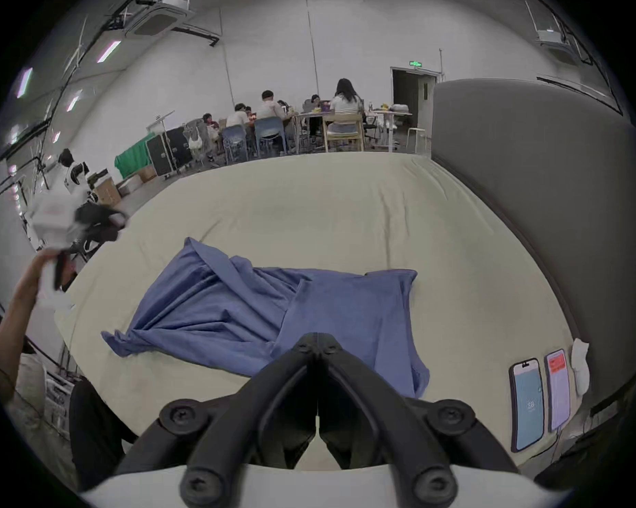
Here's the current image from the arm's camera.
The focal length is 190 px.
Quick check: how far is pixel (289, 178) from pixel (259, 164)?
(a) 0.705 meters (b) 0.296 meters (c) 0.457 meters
c
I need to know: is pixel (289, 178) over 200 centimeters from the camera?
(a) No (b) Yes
a
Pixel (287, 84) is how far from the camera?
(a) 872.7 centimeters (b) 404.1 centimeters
b
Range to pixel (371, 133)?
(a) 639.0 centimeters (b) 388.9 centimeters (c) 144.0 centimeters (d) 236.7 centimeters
b
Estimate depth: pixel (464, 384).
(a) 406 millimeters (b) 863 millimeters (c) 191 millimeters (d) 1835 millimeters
c
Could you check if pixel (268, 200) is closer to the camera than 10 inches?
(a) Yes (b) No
b
